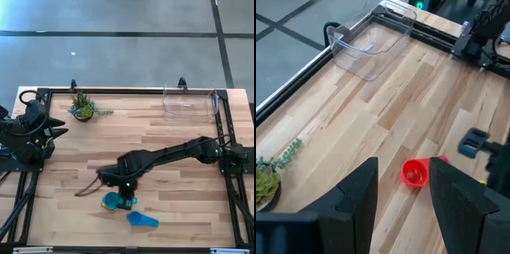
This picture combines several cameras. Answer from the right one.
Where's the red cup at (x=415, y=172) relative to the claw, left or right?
Right

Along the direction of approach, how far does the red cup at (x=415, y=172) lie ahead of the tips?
35.2 centimetres

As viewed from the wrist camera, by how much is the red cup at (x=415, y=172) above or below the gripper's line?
21.3 centimetres down

